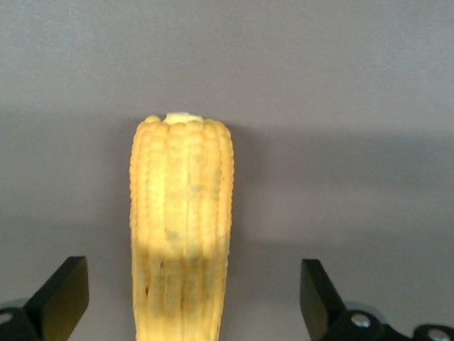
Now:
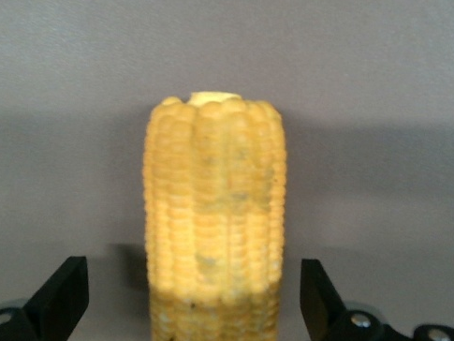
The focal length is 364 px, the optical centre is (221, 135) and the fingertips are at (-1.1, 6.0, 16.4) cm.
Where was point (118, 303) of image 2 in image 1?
[107, 265]
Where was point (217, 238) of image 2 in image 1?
[180, 218]
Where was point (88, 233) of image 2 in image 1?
[85, 213]
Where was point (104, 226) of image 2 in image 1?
[98, 208]
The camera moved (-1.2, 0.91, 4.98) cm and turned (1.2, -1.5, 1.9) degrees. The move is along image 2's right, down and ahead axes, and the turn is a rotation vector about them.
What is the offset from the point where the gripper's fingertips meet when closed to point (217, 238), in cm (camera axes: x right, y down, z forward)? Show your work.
Same point in image 1: (180, 218)
Lens distortion: small
With the camera's turn undone = (180, 218) rotated by (-1.2, 1.5, -1.9) degrees = (192, 227)
Disparity in x = 192 - 217 = -25 px
Pixels from centre = 192 - 221 = -29 px
Depth = (focal length * move right - pixels from centre * move ahead) / disparity = (364 * (-1.2) - (-29) * 4.98) / (-25) = (-436.8 - (-144.42)) / (-25) = -292.38 / (-25) = 11.7 cm
Right of the camera = (x - centre x) * depth / focal length = (217 - 221) * 11.7 / 364 = -0.1 cm
Down from the camera = (y - centre y) * depth / focal length = (238 - 135) * 11.7 / 364 = 3.3 cm
Offset = (right, down, depth) - fingertips = (-0.1, 3.3, 11.7) - (-1.1, 6.0, 16.4) = (1.0, -2.7, -4.7) cm
Between the fingers? no
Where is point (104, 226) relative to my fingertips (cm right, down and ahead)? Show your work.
Same point in image 1: (98, 208)
Lens distortion: small
With the camera's turn undone = (98, 208) rotated by (-1.2, 1.5, -1.9) degrees = (111, 219)
Disparity in x = 111 - 104 = 7 px, too small to triangulate
Estimated depth ~ 16.2 cm
Right of the camera = (x - centre x) * depth / focal length = (104 - 221) * 16.2 / 364 = -5.2 cm
Down from the camera = (y - centre y) * depth / focal length = (226 - 135) * 16.2 / 364 = 4.0 cm
Offset = (right, down, depth) - fingertips = (-5.2, 4.0, 16.2) - (-1.1, 6.0, 16.4) = (-4.1, -2.0, -0.2) cm
Between the fingers? no
